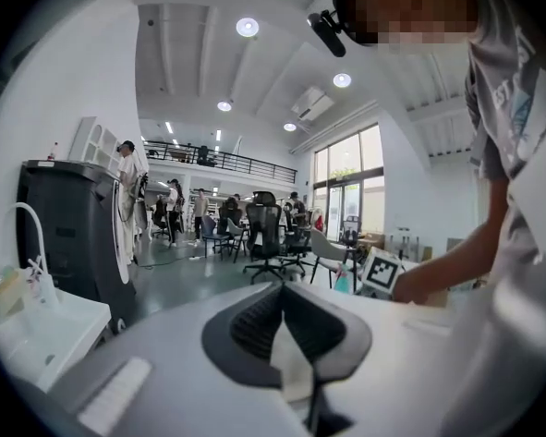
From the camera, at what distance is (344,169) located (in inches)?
198.22

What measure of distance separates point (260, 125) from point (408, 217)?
7.353 metres

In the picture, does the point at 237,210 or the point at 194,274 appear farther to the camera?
the point at 237,210

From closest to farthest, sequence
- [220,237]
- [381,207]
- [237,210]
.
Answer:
[220,237] → [237,210] → [381,207]

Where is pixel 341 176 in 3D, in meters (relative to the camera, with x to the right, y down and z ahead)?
(2.764, -1.722, 5.111)

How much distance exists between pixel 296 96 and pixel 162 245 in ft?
22.723

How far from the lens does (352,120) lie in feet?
13.388

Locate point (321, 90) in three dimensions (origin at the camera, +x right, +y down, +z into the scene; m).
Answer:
(1.602, -4.424, 3.543)

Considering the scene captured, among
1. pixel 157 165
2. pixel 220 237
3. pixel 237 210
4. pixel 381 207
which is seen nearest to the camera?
pixel 220 237

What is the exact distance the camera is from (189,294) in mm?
1295

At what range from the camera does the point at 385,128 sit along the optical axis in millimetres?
3046

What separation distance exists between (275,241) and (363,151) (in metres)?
4.896

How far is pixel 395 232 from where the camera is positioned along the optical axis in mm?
2180

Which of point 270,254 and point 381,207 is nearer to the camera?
point 270,254

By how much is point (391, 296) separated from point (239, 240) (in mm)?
2454

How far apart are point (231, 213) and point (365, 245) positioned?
10.931ft

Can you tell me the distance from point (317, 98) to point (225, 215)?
16.804 ft

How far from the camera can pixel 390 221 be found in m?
3.128

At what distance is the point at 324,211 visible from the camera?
19.377ft

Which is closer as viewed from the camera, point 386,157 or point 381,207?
point 386,157

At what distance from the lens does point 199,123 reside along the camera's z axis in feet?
17.710

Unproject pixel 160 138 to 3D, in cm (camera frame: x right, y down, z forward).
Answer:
(-712.1, -493.2, 663.1)

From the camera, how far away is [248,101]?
16.695 ft
